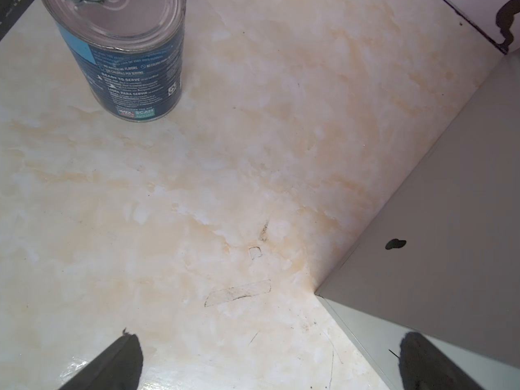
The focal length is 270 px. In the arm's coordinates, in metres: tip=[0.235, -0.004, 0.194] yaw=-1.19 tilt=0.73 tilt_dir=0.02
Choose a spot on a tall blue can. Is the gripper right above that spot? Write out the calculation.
Tall blue can: pixel (117, 4)
Spot straight below the gripper: (207, 290)
Offset right in the picture ~ -0.075 m
Offset up in the picture ~ 0.178 m
Picture right, in the arm's axes = (cos(yaw), sin(yaw)) = (cos(-1.19), sin(-1.19)) = (0.372, -0.928)
Picture up, in the arm's axes = (-sin(yaw), cos(yaw)) = (0.928, 0.372)
Move = offset right * picture right + offset up * picture up = -0.075 * (0.372, -0.928) + 0.178 * (0.928, 0.372) = (0.137, 0.136) m
Goal = tip + move = (0.235, -0.004) + (0.137, 0.136) = (0.372, 0.132) m
Distance to move = sqrt(0.137**2 + 0.136**2) = 0.193 m
Lined up (within 0.02 m)? 0.193 >= 0.02, so no
